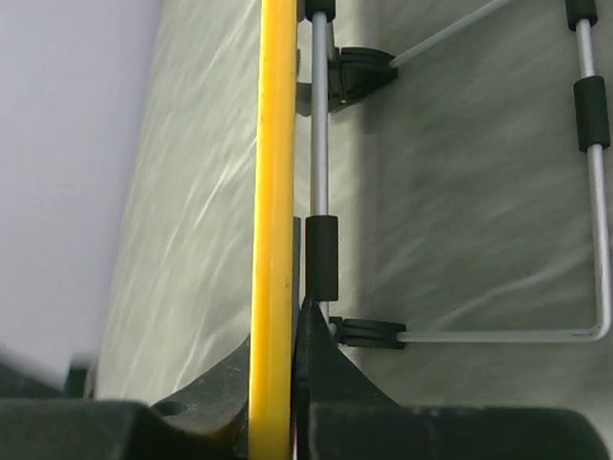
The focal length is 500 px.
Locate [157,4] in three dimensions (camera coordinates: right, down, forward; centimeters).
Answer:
(-23.3, -35.1, 79.0)

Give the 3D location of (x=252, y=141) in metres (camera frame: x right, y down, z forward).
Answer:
(-0.046, -0.076, 0.434)

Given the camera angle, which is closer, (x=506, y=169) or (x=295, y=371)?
(x=295, y=371)

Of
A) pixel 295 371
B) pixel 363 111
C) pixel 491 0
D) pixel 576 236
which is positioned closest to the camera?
pixel 295 371

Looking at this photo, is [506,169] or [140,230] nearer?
[506,169]

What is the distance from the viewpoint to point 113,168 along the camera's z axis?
30.95 inches

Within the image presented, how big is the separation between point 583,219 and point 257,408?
0.523ft

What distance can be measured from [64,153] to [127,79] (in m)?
0.149

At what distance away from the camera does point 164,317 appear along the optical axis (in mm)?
551

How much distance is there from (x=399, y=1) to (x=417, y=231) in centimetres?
14.1

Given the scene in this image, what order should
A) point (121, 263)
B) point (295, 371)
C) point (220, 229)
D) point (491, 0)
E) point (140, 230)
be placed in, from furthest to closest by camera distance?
point (121, 263)
point (140, 230)
point (220, 229)
point (491, 0)
point (295, 371)

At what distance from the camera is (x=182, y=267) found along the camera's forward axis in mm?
527

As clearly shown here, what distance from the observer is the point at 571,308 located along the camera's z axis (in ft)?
0.601

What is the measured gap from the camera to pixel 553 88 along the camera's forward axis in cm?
20.5

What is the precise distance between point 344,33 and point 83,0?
0.567m

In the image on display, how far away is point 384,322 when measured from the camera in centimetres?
26.4

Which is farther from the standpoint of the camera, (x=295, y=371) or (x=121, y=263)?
(x=121, y=263)

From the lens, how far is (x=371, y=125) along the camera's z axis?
0.986 feet

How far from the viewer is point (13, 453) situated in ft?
0.103

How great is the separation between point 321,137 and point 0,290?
0.731 meters

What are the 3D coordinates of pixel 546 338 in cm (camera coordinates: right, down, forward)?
(9.3, 4.2, 18.9)

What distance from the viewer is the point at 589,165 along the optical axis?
0.612ft

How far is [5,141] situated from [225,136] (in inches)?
16.32
